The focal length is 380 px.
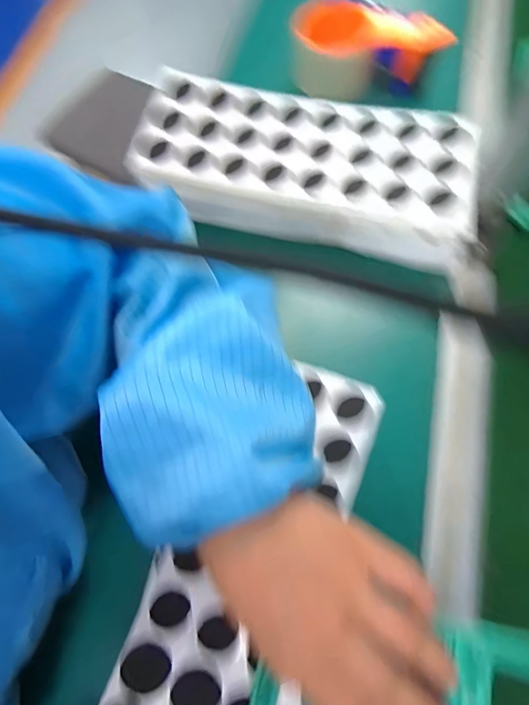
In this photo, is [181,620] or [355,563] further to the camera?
[181,620]

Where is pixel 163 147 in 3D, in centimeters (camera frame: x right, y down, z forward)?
(-9.7, -19.6, 36.8)

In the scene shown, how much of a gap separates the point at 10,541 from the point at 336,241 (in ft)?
1.118

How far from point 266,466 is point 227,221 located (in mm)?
297

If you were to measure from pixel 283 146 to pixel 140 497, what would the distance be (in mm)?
336

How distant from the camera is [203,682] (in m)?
0.263

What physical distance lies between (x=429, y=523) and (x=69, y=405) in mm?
275

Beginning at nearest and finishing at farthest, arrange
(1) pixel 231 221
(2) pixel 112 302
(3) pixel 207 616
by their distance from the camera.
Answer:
(2) pixel 112 302 → (3) pixel 207 616 → (1) pixel 231 221

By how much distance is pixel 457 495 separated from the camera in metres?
0.306

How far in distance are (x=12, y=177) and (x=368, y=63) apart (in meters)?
0.471

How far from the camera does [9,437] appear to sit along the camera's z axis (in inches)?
6.73

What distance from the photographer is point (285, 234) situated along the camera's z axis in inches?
15.42

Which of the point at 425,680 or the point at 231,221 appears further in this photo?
the point at 231,221

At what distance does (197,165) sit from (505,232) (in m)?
0.316

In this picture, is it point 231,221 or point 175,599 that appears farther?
point 231,221

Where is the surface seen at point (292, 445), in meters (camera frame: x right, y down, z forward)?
(0.014, 0.047, 0.193)

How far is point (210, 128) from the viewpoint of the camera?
0.376 metres

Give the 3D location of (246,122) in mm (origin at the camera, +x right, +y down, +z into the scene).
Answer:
(-18, -227, 379)

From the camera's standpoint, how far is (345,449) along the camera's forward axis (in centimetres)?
31.1

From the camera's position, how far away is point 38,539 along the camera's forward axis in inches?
8.24

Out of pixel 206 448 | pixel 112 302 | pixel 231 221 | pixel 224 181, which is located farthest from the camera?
pixel 231 221

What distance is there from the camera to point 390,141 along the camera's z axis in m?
0.363

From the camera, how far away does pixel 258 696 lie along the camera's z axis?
0.643 feet
